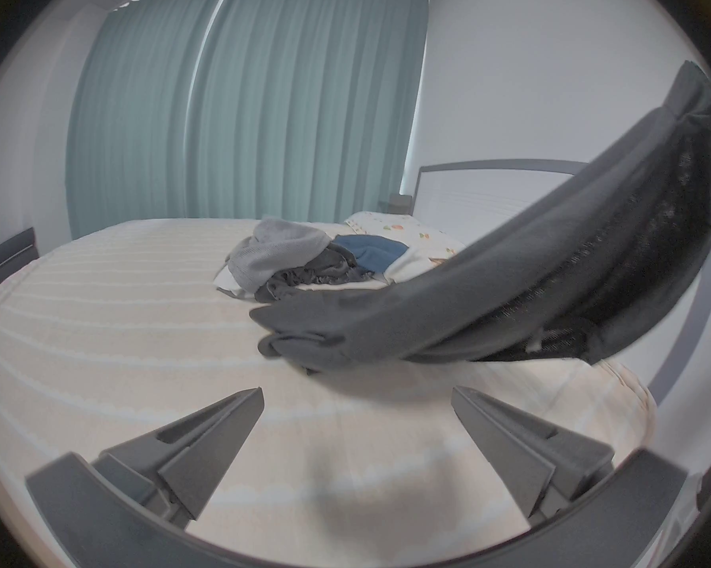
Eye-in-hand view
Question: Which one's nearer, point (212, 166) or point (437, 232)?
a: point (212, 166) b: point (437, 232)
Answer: b

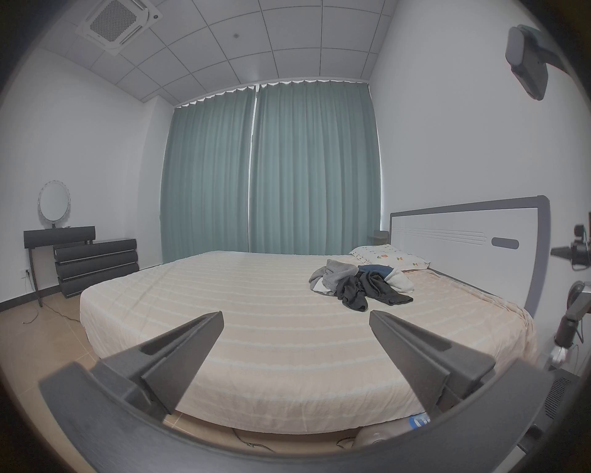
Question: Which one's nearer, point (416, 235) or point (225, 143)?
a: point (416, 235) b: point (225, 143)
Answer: a

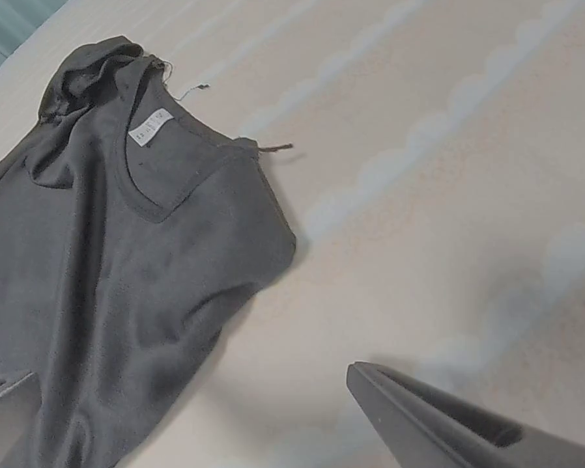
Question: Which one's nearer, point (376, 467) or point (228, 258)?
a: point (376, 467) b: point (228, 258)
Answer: a

